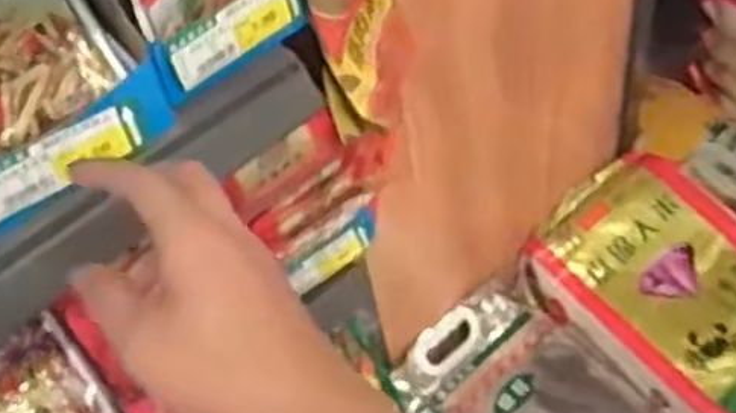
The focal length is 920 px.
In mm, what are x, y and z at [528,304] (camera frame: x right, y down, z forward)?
(223, 135, 1271)

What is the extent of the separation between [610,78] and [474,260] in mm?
293

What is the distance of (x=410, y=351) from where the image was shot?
1.171m

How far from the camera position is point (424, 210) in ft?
3.423

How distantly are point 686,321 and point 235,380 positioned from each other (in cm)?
90.6

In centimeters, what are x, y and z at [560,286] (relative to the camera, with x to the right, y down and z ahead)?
(25.7, 10.7, 121.7)

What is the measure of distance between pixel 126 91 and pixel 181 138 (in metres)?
0.046

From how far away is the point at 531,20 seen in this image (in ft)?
3.073

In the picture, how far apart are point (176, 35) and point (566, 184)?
803 mm

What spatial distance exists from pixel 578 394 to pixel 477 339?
0.151 m

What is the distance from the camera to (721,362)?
1.126 metres

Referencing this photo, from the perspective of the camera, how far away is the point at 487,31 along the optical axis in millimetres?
906

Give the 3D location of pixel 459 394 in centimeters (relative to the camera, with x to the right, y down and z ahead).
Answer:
(11.5, 23.1, 115.9)

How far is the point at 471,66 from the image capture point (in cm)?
92.5

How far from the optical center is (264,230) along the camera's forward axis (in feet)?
2.038

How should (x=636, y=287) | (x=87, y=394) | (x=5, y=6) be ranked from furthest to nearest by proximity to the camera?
(x=636, y=287) → (x=87, y=394) → (x=5, y=6)

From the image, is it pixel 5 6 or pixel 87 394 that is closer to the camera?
pixel 5 6

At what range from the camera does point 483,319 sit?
4.035 feet

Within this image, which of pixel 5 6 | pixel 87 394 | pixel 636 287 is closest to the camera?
pixel 5 6

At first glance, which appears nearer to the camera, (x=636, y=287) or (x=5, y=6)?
(x=5, y=6)

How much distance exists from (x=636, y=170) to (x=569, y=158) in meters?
0.123

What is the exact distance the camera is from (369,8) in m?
0.690
